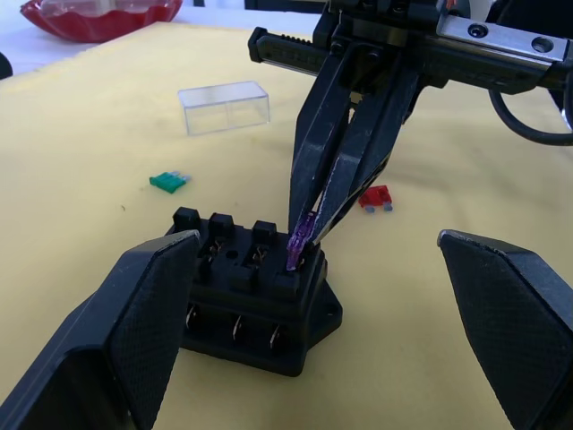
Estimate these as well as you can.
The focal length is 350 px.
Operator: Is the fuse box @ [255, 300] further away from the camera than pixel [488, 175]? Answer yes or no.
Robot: no
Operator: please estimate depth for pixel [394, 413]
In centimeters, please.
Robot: 11.7 centimeters
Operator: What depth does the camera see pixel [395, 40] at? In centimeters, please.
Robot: 12.6 centimeters
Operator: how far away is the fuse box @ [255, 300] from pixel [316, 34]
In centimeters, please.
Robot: 11.1 centimeters
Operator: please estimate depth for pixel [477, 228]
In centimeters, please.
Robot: 18.8 centimeters
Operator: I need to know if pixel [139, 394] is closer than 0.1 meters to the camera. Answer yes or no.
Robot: yes
